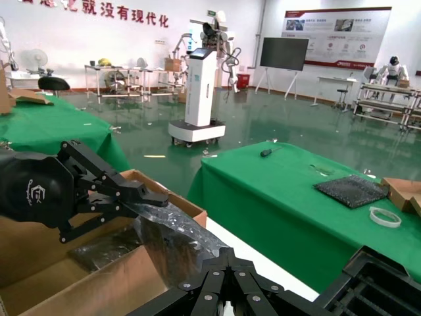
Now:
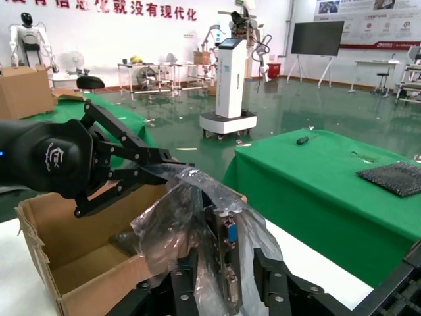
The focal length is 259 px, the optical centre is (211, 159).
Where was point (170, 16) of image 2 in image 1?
[141, 20]
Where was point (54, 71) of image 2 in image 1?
[13, 69]
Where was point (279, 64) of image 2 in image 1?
[248, 75]
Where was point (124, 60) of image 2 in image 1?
[92, 62]
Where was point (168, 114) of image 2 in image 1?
[136, 119]
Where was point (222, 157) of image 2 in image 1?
[190, 165]
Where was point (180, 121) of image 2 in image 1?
[149, 127]
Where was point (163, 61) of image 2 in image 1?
[133, 65]
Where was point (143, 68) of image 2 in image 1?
[111, 71]
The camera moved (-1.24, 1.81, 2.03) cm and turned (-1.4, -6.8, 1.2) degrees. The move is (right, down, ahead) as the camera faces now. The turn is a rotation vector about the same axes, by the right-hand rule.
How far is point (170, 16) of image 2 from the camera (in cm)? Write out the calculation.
Same point in image 1: (141, 20)
Lens distortion: small
With the camera's turn undone = (141, 20) rotated by (1.4, 6.8, -1.2) degrees = (170, 17)
Shift in y = 17 - 16 = 1 px, too small to triangulate
Depth by eye: about 572.6 cm
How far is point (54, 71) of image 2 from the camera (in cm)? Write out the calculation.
Same point in image 1: (13, 69)
Lens distortion: small
With the camera's turn undone = (13, 69) rotated by (1.4, 6.8, -1.2) degrees = (55, 73)
Shift in y = 73 - 71 = 2 px, too small to triangulate
Depth by eye: about 463.0 cm
